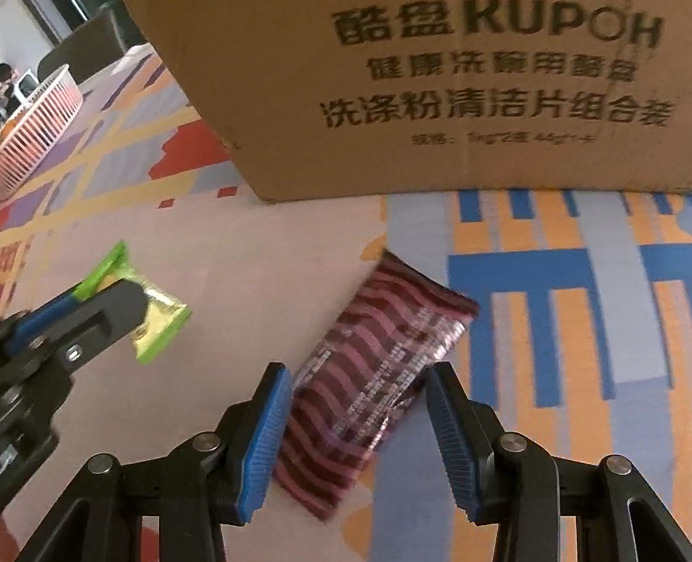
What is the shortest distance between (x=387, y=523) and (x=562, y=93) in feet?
0.517

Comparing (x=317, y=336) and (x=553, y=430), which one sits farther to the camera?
(x=317, y=336)

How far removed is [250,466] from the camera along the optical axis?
73 mm

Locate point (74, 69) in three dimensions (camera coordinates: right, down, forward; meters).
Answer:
(-0.624, -0.472, 0.576)

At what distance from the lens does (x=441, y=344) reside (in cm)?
12.5

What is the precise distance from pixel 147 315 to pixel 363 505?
0.353 ft

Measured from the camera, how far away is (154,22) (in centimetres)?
8.9

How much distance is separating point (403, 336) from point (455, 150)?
0.074m

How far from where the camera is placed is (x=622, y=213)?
0.132 metres

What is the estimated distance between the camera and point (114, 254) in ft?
0.421

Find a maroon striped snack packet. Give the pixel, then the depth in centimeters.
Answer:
[389,333], 13.1 centimeters

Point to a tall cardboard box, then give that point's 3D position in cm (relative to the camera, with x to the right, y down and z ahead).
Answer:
(450, 35), at (3.0, -7.2, 8.9)

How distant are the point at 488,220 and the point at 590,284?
0.052 metres

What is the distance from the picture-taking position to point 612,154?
116 millimetres

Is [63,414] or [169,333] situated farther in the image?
[63,414]

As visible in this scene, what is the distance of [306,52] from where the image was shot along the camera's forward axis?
102 millimetres

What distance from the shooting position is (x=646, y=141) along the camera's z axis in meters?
0.103

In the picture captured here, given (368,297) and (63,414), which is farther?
(63,414)

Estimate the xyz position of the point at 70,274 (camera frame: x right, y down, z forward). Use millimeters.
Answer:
(-208, -4, 225)
